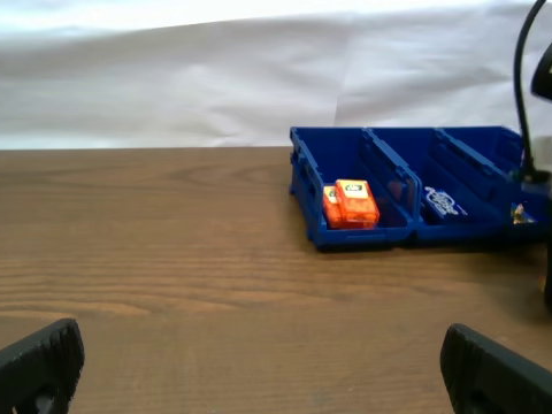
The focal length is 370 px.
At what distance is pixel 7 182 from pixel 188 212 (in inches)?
10.17

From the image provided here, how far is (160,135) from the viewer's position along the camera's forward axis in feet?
1.891

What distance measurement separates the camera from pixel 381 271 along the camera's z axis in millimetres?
375

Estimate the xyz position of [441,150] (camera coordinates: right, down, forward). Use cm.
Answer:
(20.6, -7.1, 47.8)

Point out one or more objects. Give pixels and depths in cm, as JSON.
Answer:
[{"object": "compartment floor", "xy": [478, 214], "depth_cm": 41.6}]

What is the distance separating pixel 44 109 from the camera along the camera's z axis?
0.534 m

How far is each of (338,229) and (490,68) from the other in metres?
0.409

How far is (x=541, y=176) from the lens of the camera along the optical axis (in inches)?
12.61

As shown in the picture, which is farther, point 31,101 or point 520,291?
point 31,101

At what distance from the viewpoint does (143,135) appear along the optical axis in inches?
22.56

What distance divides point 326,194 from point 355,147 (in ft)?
0.358

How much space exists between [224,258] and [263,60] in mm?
310

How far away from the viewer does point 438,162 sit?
0.482 meters

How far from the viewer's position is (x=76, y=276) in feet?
1.111

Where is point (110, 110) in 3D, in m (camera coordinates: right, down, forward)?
(-0.249, -0.145, 0.547)

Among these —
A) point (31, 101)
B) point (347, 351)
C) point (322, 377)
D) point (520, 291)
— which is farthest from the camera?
point (31, 101)

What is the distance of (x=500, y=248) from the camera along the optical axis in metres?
0.421

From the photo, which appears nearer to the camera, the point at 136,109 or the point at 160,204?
the point at 160,204
